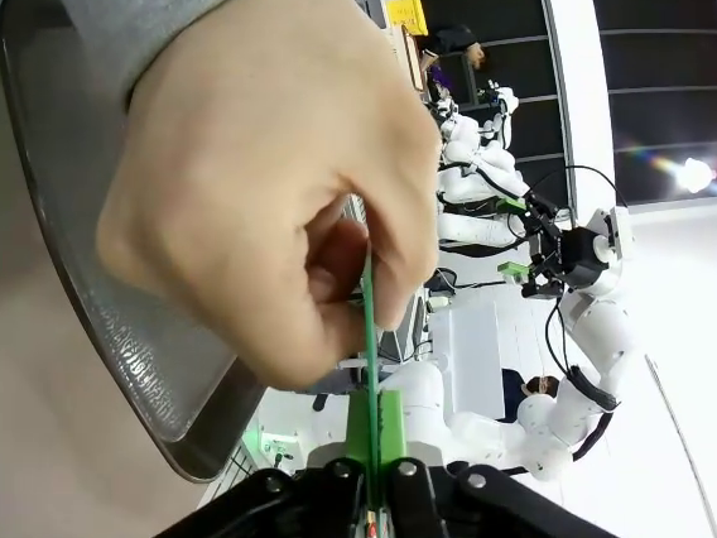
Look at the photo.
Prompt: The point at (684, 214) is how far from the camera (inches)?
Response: 170.7 inches

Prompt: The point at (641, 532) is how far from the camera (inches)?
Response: 85.0 inches

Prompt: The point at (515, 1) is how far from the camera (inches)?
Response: 166.0 inches

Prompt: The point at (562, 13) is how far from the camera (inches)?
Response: 158.2 inches

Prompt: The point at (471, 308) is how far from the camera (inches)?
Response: 98.8 inches

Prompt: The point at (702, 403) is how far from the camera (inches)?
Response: 104.3 inches

